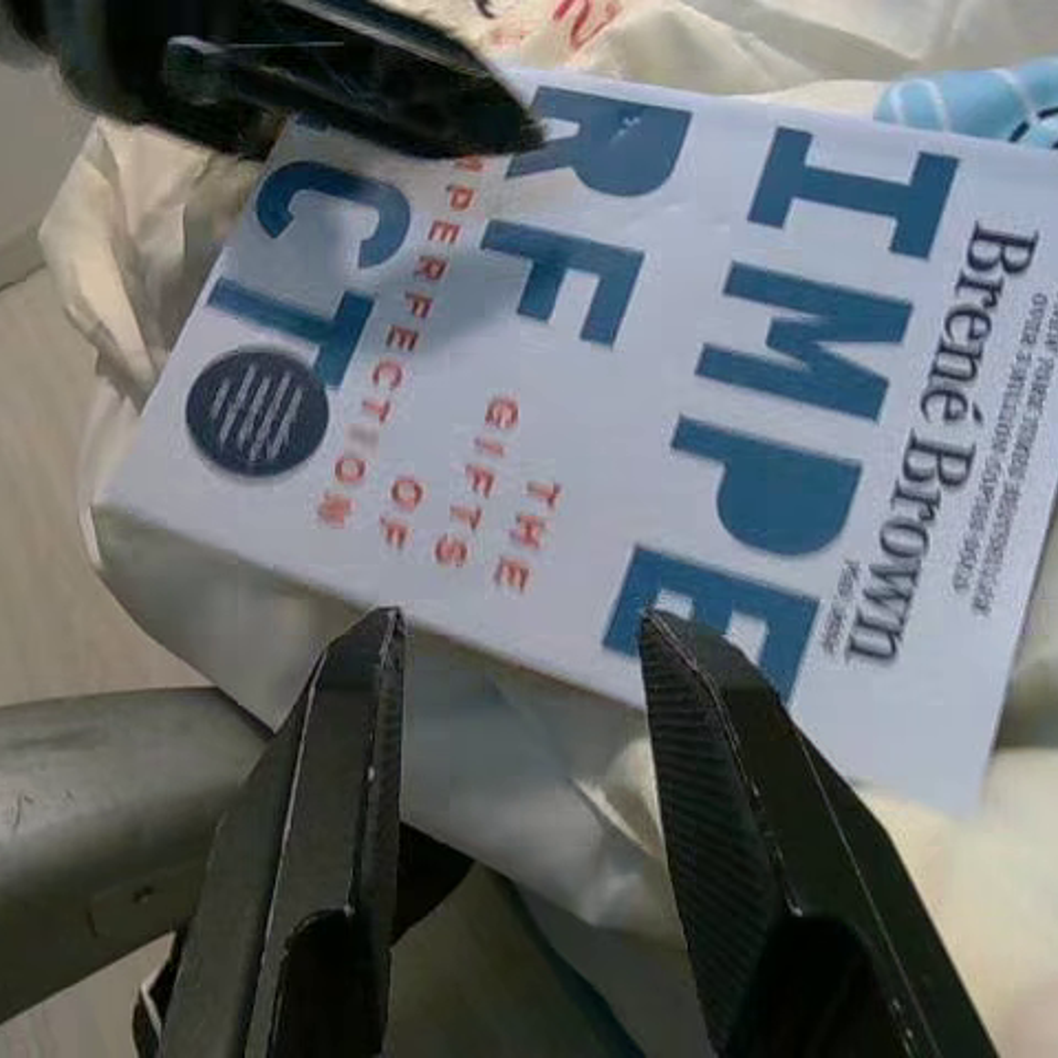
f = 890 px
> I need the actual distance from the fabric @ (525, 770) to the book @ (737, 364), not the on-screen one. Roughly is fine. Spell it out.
Ten centimetres.
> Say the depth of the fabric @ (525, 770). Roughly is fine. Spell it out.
Twenty centimetres.
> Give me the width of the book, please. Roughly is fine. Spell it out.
Twenty centimetres.
